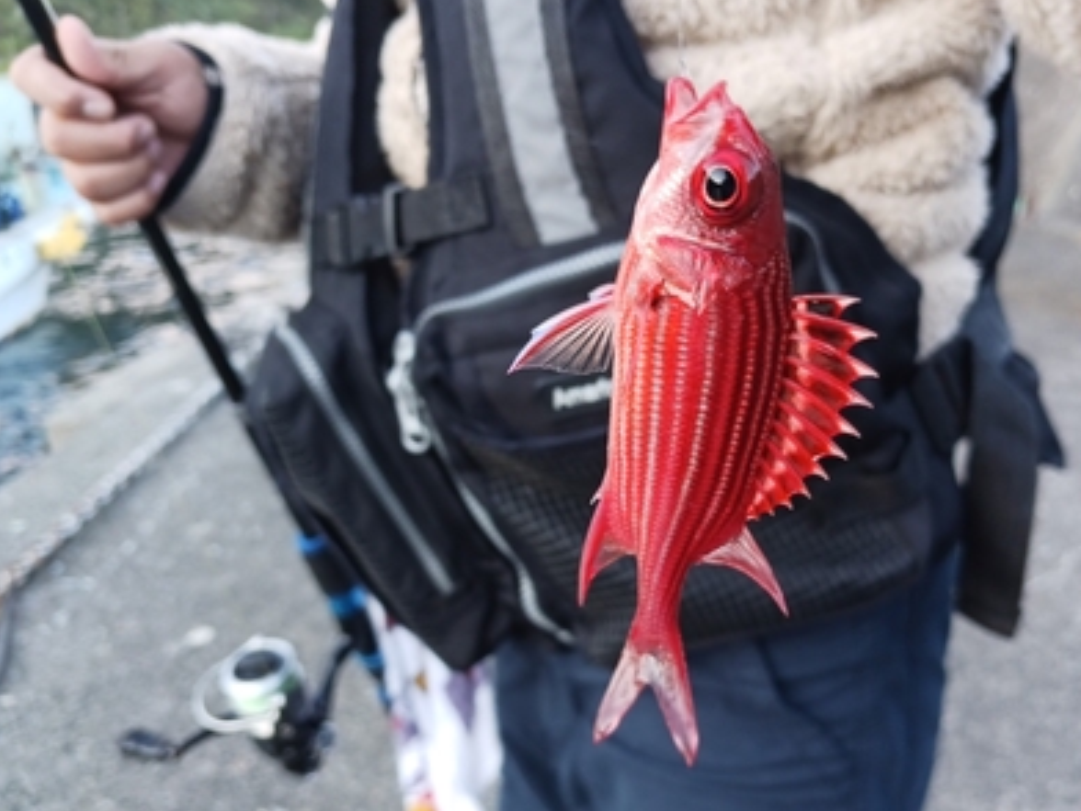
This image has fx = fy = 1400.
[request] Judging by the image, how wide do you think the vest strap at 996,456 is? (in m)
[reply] 0.059 metres
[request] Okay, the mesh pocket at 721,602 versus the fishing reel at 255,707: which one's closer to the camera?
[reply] the mesh pocket
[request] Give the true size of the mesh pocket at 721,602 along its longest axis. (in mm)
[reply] 191 millimetres
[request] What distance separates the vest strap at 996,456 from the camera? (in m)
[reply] 0.687 metres
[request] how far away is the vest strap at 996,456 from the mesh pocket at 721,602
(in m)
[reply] 0.165 metres
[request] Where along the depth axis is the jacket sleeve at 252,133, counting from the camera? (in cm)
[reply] 74.8 centimetres
